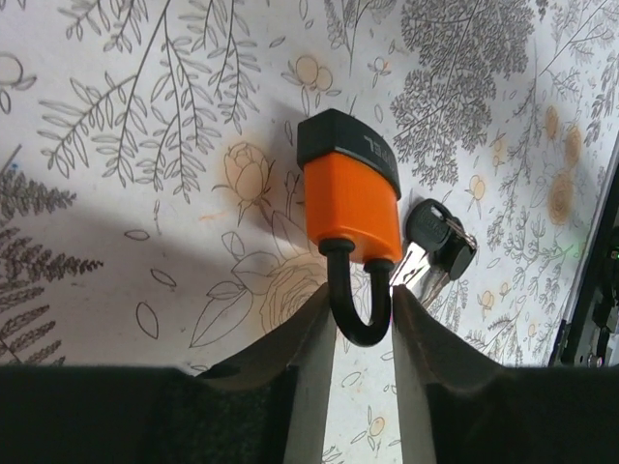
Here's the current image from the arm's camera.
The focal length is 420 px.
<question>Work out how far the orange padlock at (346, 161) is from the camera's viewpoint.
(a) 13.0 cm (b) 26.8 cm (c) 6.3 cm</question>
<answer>a</answer>
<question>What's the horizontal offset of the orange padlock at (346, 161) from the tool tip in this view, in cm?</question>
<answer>0.5 cm left</answer>
